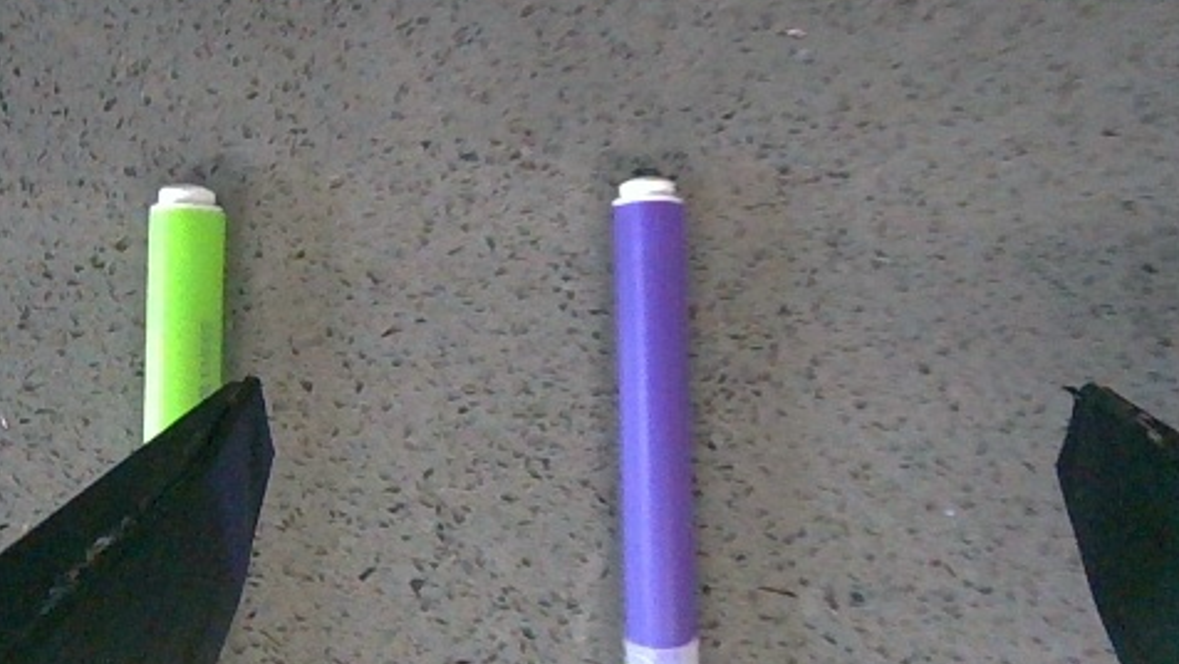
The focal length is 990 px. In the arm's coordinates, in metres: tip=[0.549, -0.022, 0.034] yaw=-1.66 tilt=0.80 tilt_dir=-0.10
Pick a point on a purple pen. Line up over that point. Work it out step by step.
Purple pen: at (652, 452)
Spot straight below the gripper: (593, 456)
Offset right in the picture: about 0.012 m
Offset up in the picture: about 0.001 m
Picture right, in the arm's axes = (cos(yaw), sin(yaw)) = (cos(-1.66), sin(-1.66)) = (-0.089, -0.996)
Picture up, in the arm's axes = (-sin(yaw), cos(yaw)) = (0.996, -0.089)
Move = offset right * picture right + offset up * picture up = 0.012 * (-0.089, -0.996) + 0.001 * (0.996, -0.089) = (0.000, -0.012) m
Target = tip + move = (0.549, -0.022) + (0.000, -0.012) = (0.549, -0.034) m
Length of the move = sqrt(0.000^2 + (-0.012)^2) = 0.012 m
Lined up already (within 0.02 m)? 0.012 < 0.02, so yes
